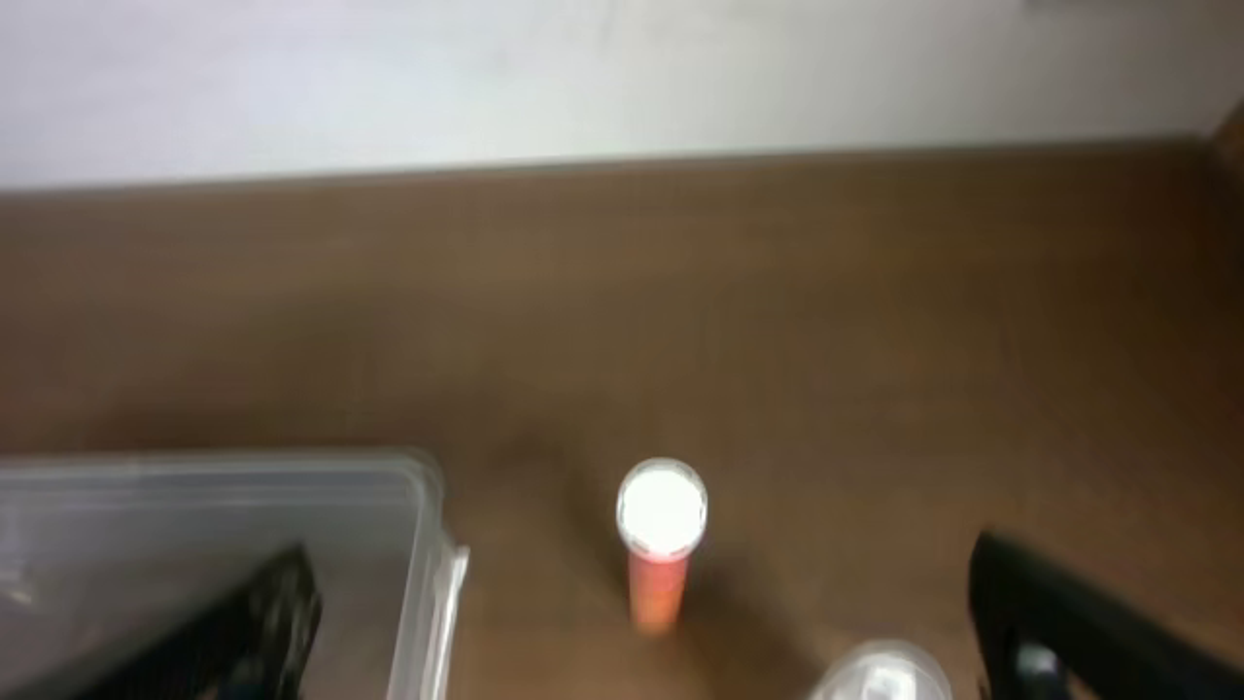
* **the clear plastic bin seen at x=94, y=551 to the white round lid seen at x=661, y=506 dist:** 350 millimeters
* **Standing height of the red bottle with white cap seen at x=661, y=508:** 138 millimeters
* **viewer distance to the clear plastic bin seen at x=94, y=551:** 366 millimeters
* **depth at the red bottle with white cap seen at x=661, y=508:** 243 millimeters
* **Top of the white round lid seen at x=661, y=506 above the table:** 139 millimeters
